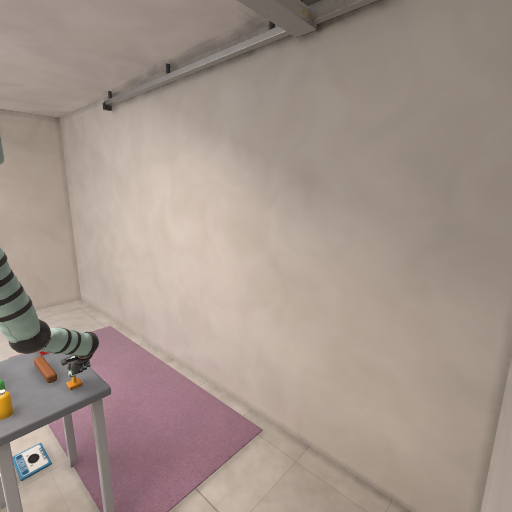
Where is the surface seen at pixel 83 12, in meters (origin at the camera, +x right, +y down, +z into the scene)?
(-0.877, -1.238, 1.568)

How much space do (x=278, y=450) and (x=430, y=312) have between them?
1.272 metres

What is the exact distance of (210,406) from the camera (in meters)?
2.272

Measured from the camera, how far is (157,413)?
7.210 ft

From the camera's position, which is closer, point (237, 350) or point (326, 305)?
point (326, 305)

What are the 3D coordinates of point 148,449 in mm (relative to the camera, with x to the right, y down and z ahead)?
(-660, 1188, 1895)

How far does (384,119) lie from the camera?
53.13 inches

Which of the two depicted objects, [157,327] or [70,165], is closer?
[157,327]

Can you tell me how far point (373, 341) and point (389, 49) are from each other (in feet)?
4.323

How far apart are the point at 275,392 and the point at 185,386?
0.835 meters

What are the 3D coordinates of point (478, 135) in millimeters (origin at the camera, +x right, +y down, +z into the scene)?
(823, -445, 1141)

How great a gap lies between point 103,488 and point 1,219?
356.3 cm

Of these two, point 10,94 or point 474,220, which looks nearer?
point 474,220

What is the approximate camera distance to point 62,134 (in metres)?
3.951

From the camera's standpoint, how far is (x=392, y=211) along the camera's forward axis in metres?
1.386

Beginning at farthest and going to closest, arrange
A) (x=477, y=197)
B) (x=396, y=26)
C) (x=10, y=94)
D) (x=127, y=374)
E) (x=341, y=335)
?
(x=10, y=94) > (x=127, y=374) > (x=341, y=335) > (x=396, y=26) > (x=477, y=197)

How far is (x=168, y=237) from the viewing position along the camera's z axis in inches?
104.57

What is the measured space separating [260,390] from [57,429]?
53.90 inches

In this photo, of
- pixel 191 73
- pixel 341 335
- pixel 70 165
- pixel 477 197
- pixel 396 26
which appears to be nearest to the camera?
pixel 477 197

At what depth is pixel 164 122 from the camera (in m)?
2.438

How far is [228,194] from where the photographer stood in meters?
2.078

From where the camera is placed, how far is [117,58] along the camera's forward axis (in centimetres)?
212.4

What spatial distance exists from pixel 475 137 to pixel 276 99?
0.993 metres
